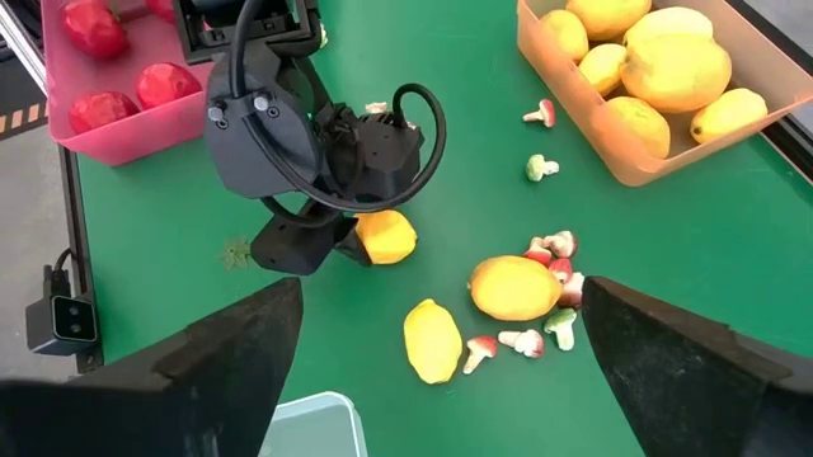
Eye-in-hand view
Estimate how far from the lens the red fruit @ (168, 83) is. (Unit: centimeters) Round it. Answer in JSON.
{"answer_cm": 46}
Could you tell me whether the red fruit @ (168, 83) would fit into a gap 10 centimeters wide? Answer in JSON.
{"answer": true}
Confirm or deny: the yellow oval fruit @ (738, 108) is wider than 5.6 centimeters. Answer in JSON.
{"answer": false}
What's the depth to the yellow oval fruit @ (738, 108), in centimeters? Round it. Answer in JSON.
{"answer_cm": 40}
